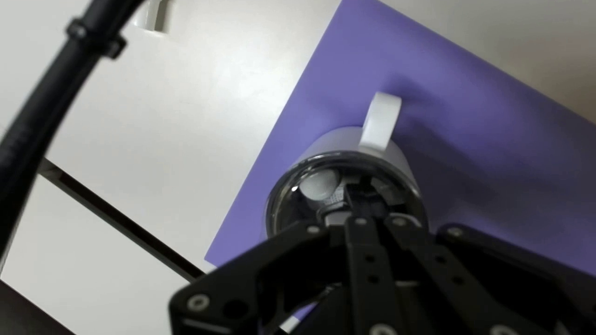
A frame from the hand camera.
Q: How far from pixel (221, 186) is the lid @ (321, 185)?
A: 13.9 centimetres
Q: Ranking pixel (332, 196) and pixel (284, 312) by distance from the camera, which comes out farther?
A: Pixel (332, 196)
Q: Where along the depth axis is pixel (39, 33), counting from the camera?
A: 29.4 centimetres
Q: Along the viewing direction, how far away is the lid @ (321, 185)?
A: 18.2 centimetres
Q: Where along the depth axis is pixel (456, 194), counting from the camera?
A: 25.5 centimetres
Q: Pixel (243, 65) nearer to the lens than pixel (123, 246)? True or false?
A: True
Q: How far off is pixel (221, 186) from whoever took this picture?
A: 29.7 centimetres
